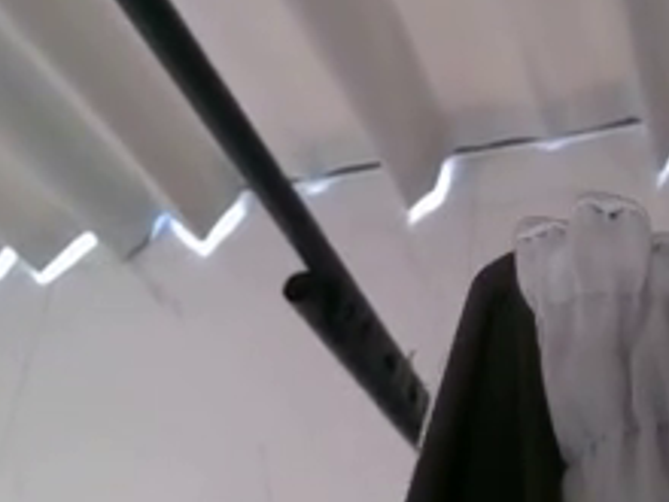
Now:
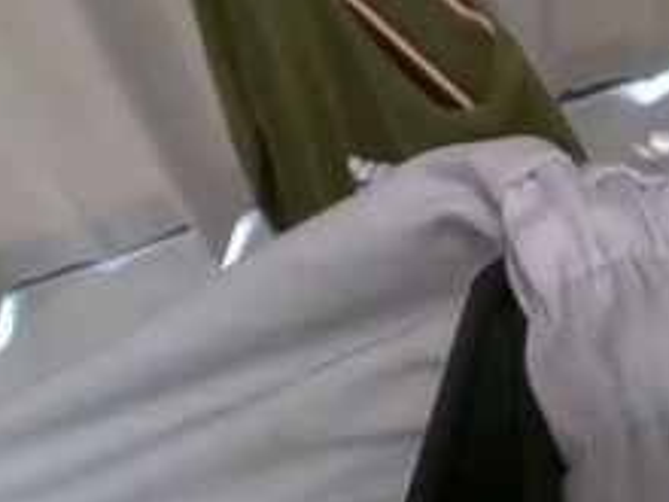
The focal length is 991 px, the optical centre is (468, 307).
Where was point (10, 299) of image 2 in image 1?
[450, 162]
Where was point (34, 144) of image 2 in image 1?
[510, 15]
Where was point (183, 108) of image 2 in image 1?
out of view
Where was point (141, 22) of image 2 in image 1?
out of view
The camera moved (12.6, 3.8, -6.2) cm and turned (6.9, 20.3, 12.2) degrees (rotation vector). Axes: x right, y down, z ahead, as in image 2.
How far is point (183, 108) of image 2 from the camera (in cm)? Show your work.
Same point in image 1: out of view, so can't triangulate
Depth ≈ 145.3 cm
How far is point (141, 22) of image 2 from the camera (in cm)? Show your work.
Same point in image 1: out of view, so can't triangulate
Depth ≈ 132.7 cm
